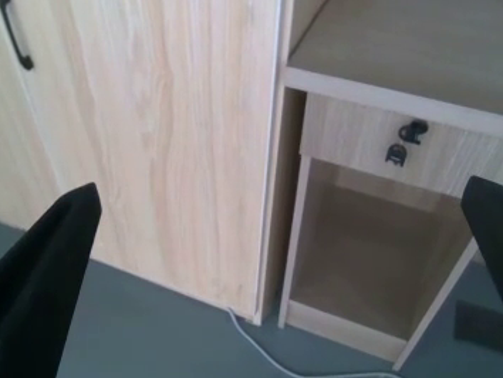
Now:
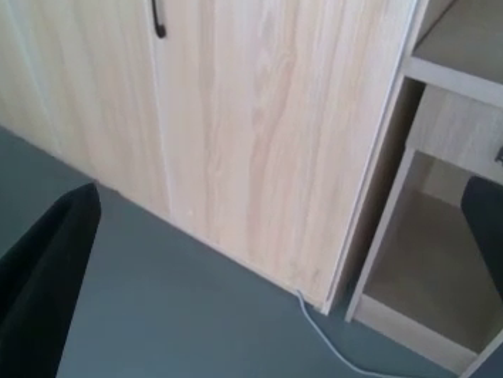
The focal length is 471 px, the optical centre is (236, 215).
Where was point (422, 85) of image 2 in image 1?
[303, 94]
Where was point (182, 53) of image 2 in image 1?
[55, 83]
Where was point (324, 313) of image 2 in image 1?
[256, 324]
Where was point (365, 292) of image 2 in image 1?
[292, 298]
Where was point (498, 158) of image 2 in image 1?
[388, 158]
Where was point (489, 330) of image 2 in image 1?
[414, 317]
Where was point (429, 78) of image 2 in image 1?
[309, 87]
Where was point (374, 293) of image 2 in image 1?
[301, 298]
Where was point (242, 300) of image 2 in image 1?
[171, 325]
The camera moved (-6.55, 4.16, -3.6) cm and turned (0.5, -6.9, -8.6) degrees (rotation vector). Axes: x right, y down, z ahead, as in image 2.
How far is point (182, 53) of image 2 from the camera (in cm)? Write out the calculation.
In image 1: (55, 83)
Lens distortion: small
Without the rotation = (55, 83) rotated by (-0.5, 6.9, 8.6) degrees = (138, 71)
Parallax in x = 138 - 182 = -44 px
Pixels from centre = 138 - 236 = -98 px
Depth = (focal length * move right - pixels from centre * move ahead) / parallax = (471 * (-6.55) - (-98) * (-3.6)) / (-44) = (-3085.05 - 352.8) / (-44) = -3437.85 / (-44) = 78.1 cm
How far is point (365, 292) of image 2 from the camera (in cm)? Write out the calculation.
In image 1: (292, 298)
Lens distortion: small
Without the rotation = (292, 298) rotated by (-0.5, 6.9, 8.6) degrees = (337, 316)
Parallax in x = 337 - 365 = -28 px
Pixels from centre = 337 - 236 = 101 px
Depth = (focal length * move right - pixels from centre * move ahead) / parallax = (471 * (-6.55) - 101 * (-3.6)) / (-28) = (-3085.05 - (-363.6)) / (-28) = -2721.45 / (-28) = 97.2 cm
